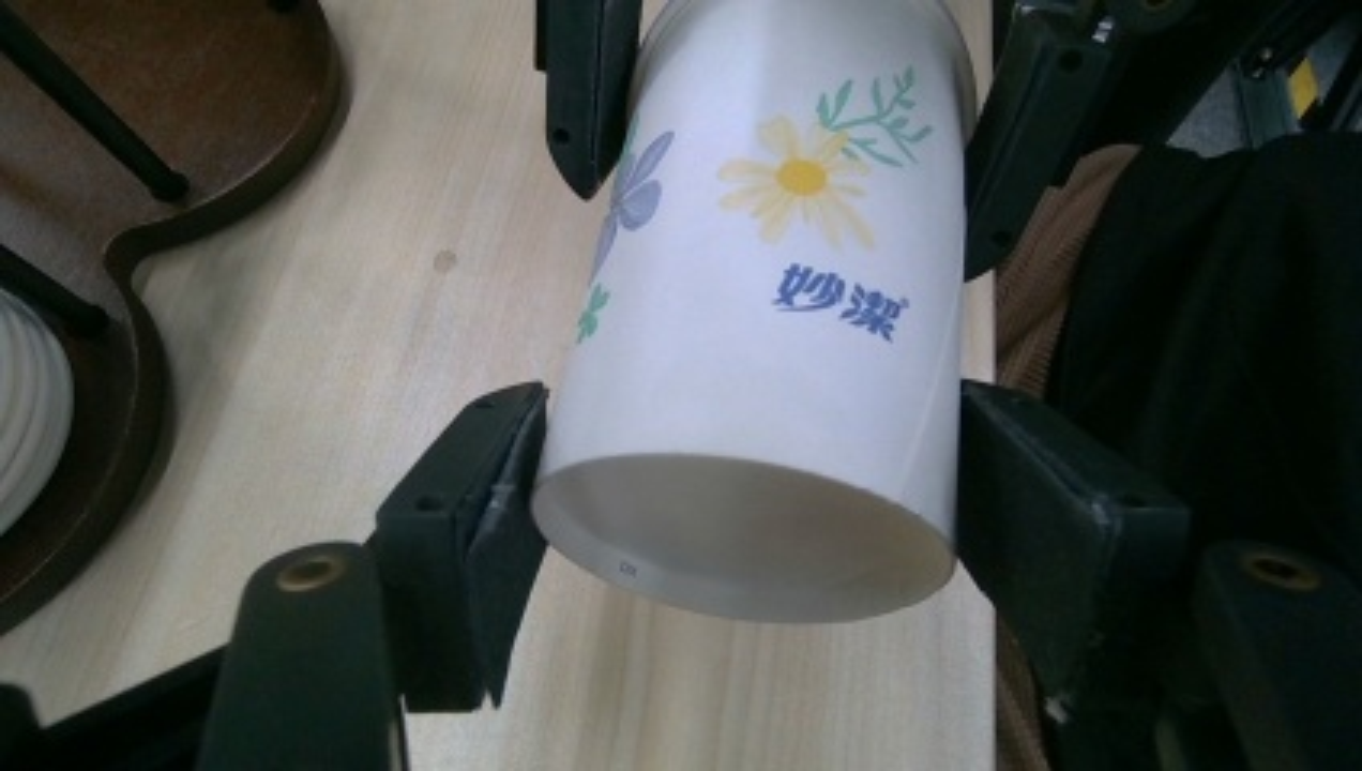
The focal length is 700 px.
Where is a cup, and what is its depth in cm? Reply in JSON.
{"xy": [772, 290], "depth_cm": 6.8}
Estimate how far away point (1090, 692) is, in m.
0.068
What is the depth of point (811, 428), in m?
0.063
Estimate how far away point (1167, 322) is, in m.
0.240
